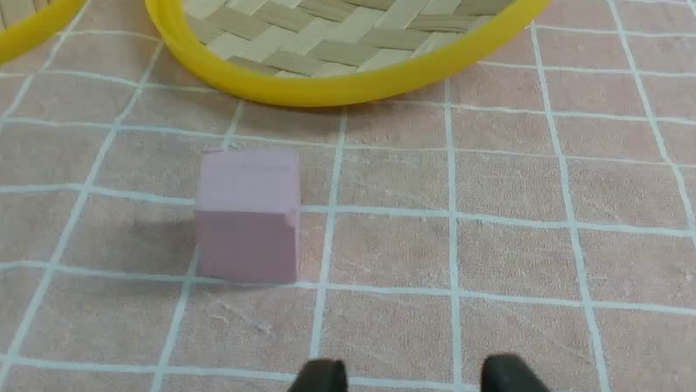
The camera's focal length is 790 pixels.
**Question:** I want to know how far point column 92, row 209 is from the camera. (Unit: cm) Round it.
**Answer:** 31cm

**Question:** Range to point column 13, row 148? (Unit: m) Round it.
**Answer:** 0.34m

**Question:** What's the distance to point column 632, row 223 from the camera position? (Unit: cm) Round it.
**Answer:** 31cm

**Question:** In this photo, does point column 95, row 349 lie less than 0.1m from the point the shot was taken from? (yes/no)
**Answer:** no

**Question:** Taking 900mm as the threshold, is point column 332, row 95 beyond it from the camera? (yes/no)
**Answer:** no

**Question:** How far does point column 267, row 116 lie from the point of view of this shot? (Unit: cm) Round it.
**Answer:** 36cm

